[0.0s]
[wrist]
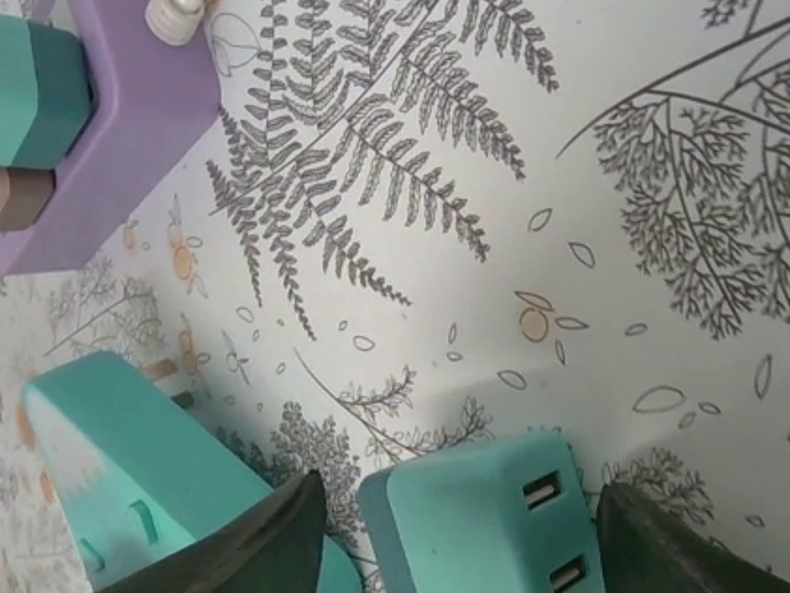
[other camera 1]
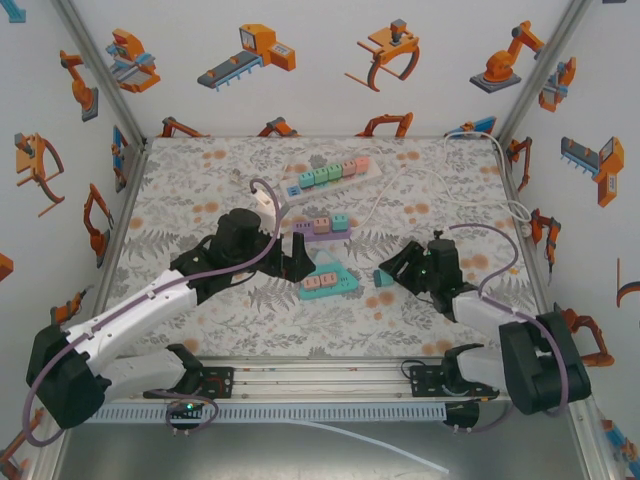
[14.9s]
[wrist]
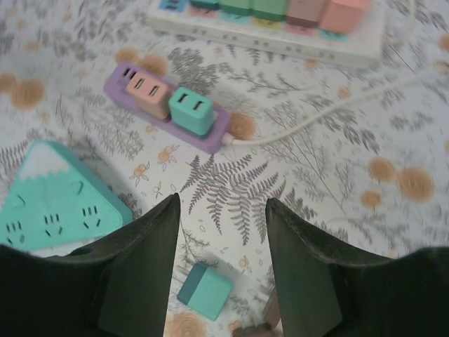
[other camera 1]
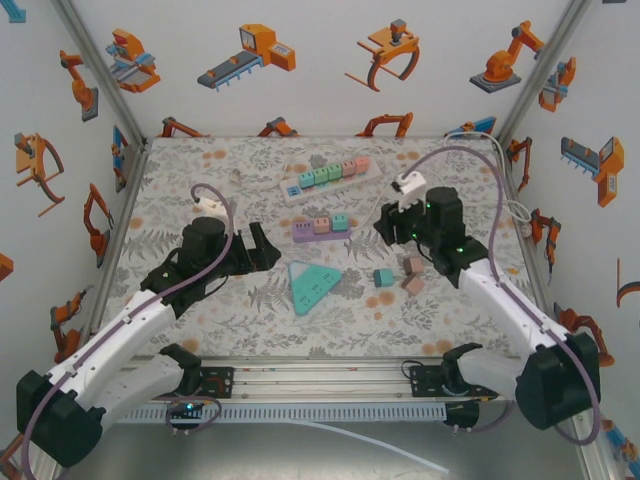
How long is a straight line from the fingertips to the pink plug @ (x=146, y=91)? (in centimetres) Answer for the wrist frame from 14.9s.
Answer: 17.9 cm from the fingertips.
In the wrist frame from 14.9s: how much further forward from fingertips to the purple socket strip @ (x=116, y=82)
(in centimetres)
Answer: The purple socket strip @ (x=116, y=82): 21.3 cm.
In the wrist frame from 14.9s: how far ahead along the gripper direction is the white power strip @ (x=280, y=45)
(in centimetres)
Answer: That'd be 26.3 cm.
